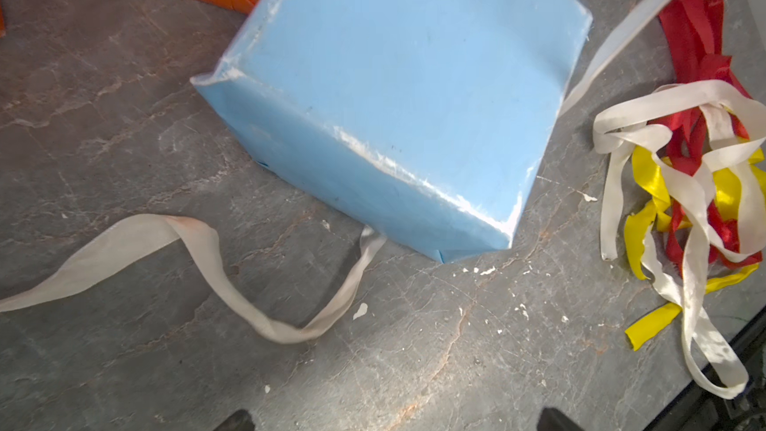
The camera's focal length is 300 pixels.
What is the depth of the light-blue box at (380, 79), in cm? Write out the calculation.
Real size ~ 12.4 cm
Edges: (240, 29), (547, 140)
Size in pixels = sqrt((547 - 240)**2 + (140 - 29)**2) = 326 px
Depth = focal length * real size / size in pixels = 300 * 12.4 / 326 = 11.4 cm
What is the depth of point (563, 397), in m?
0.228
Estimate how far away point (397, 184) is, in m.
0.118
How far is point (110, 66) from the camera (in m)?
0.155
